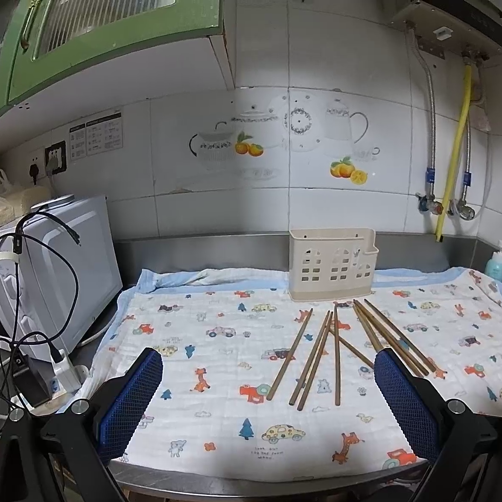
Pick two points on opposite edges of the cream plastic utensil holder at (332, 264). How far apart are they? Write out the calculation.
True size ≈ 15.4 cm
Edges: (333, 229), (333, 299)
Size in the image = 299 - 229 = 70 px
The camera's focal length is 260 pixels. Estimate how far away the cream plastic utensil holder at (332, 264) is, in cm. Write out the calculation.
Depth = focal length * true size / size in the image = 260 * 15.4 / 70 = 57.2 cm
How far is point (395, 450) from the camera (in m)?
0.24
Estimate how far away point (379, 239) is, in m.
0.65
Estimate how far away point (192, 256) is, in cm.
62.9
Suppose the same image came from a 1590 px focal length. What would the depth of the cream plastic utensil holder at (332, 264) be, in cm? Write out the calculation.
Depth = focal length * true size / size in the image = 1590 * 15.4 / 70 = 349.8 cm
